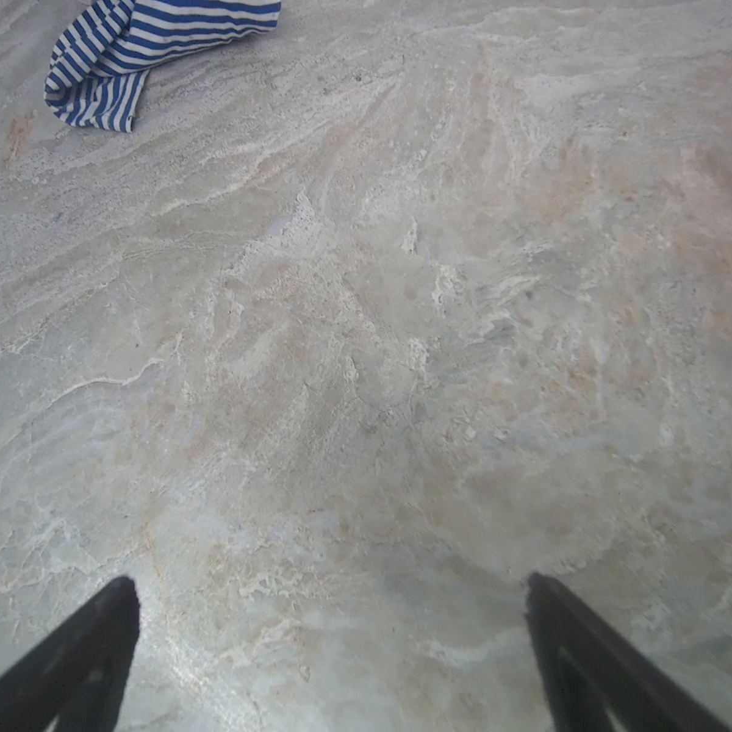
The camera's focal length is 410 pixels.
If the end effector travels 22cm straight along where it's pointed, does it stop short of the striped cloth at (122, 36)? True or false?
true
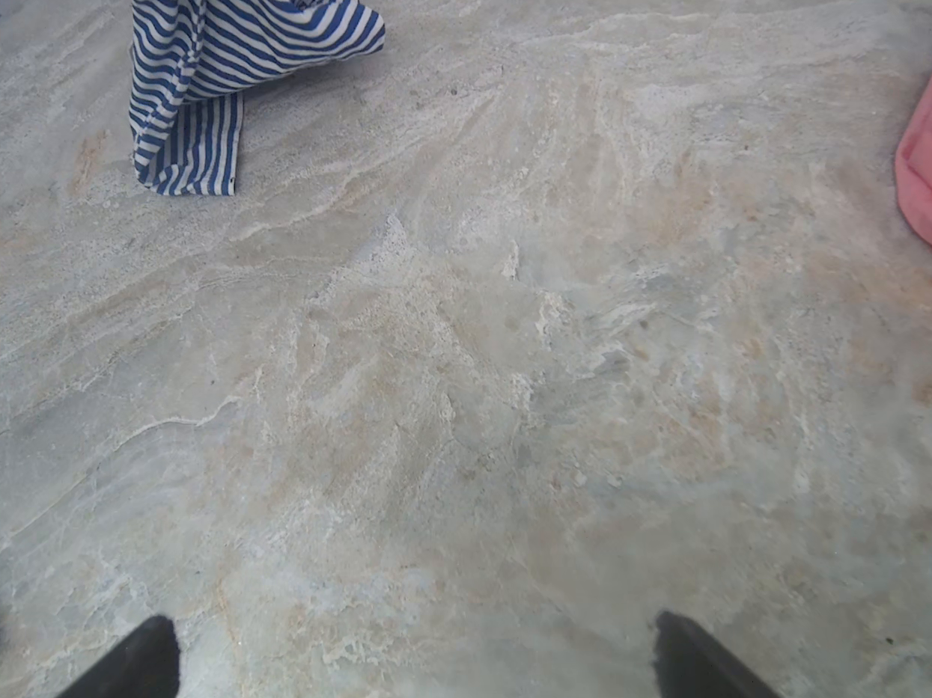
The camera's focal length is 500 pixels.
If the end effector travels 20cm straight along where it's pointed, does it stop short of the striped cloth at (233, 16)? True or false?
true
